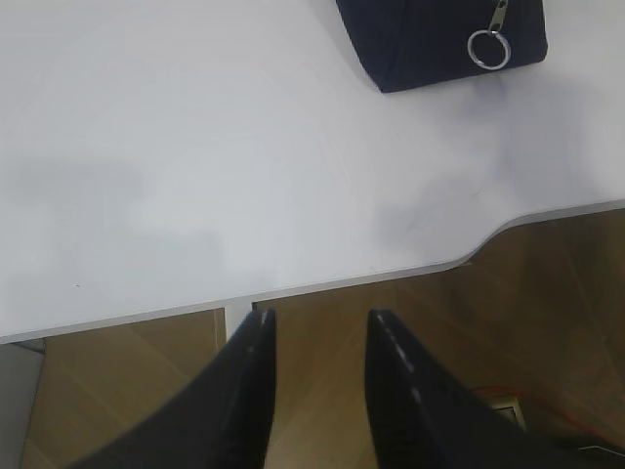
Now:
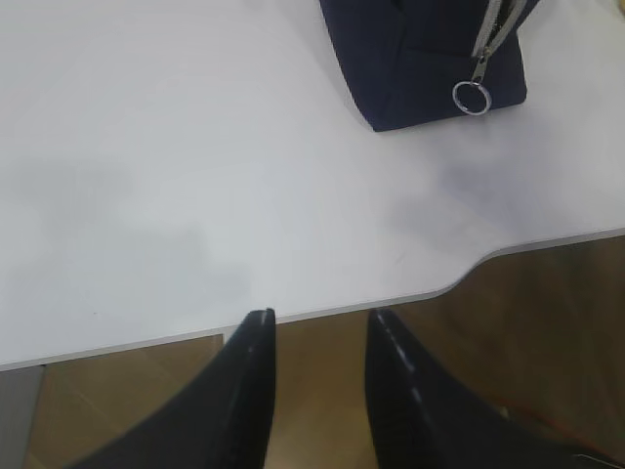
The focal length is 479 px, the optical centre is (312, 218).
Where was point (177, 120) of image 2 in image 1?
[168, 83]
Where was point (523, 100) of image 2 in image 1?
[543, 57]
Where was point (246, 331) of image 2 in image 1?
on the gripper
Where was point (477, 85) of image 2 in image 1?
[495, 34]
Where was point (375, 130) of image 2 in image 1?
[382, 91]
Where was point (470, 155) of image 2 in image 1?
[485, 117]
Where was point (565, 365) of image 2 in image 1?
[577, 353]
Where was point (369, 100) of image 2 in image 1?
[376, 56]
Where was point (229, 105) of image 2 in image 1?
[225, 66]
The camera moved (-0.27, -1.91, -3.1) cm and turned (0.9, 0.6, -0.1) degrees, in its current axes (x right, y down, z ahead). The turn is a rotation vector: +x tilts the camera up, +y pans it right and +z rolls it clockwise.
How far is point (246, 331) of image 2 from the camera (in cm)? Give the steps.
Same point in image 1: it moves with the camera, so can't triangulate
Estimated depth: about 10.2 cm
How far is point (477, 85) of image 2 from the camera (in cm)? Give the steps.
Same point in image 1: (495, 34)
Lens distortion: small
With the camera's turn undone = (495, 34) rotated by (-0.9, -0.6, 0.1) degrees = (489, 44)
Shift in y = 44 - 85 = -41 px
Pixels from centre = 44 - 218 = -174 px
Depth = (focal length * move down - pixels from centre * move ahead) / shift = (479 * (-1.91) - (-174) * (-3.1)) / (-41) = (-914.89 - 539.4) / (-41) = -1454.29 / (-41) = 35.5 cm
